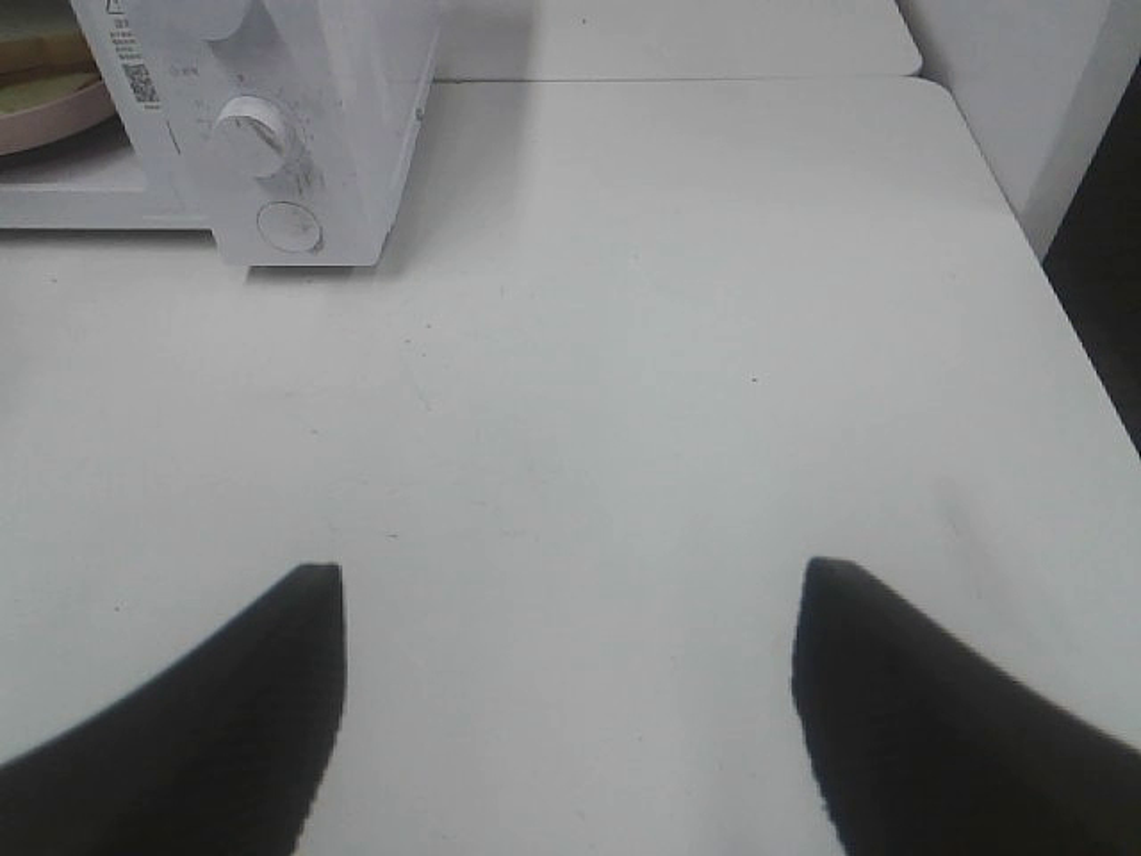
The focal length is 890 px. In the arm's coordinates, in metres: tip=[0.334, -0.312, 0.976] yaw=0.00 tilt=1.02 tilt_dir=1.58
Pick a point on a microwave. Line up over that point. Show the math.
Microwave: at (271, 115)
Spot straight below the gripper: below the image
Offset right in the image ≈ -0.145 m
Offset up in the image ≈ 0.340 m
Image right, in the arm's axes = (cos(yaw), sin(yaw)) = (cos(0.00), sin(0.00)) = (1.000, 0.000)
Image up, in the arm's axes = (-sin(yaw), cos(yaw)) = (0.000, 1.000)
Move = offset right × image right + offset up × image up = -0.145 × (1.000, 0.000) + 0.340 × (0.000, 1.000) = (-0.145, 0.340) m
New position = tip + move = (0.334, -0.312) + (-0.145, 0.340) = (0.189, 0.028) m
Length of the move = √((-0.145)² + 0.340²) = 0.370 m
Lined up already (within 0.02 m)? 0.370 ≥ 0.02, so no
